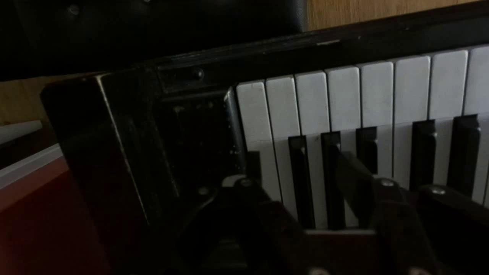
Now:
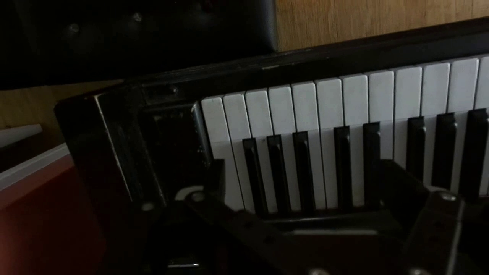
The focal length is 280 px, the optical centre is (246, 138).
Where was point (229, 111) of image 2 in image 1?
[273, 100]
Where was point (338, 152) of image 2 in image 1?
[416, 155]
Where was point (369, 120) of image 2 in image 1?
[464, 112]
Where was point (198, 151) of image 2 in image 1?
[231, 152]
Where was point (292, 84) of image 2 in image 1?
[357, 65]
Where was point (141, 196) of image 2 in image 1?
[158, 212]
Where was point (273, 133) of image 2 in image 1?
[330, 130]
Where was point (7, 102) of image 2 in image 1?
[5, 97]
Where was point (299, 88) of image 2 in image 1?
[370, 69]
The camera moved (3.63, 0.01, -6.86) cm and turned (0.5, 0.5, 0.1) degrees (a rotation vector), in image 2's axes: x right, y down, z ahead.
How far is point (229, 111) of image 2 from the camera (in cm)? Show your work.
Match in image 1: (273, 100)
Lens distortion: small
Corrected for the turn = (273, 100) rotated by (-0.5, -0.5, -0.1) degrees = (270, 102)
Disparity in x = 270 - 229 = 41 px
Pixels from centre = 270 - 246 = 24 px
Depth = (focal length * move right - pixels from centre * move ahead) / disparity = (280 * 3.63 - 24 * (-6.86)) / 41 = (1016.4 - (-164.64)) / 41 = 1181.04 / 41 = 28.8 cm
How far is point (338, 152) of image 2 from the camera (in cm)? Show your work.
Match in image 1: (416, 155)
Lens distortion: small
Corrected for the turn = (416, 155) rotated by (-0.5, -0.5, -0.1) degrees = (413, 157)
Disparity in x = 413 - 338 = 75 px
Pixels from centre = 413 - 246 = 167 px
Depth = (focal length * move right - pixels from centre * move ahead) / disparity = (280 * 3.63 - 167 * (-6.86)) / 75 = (1016.4 - (-1145.62)) / 75 = 2162.02 / 75 = 28.8 cm
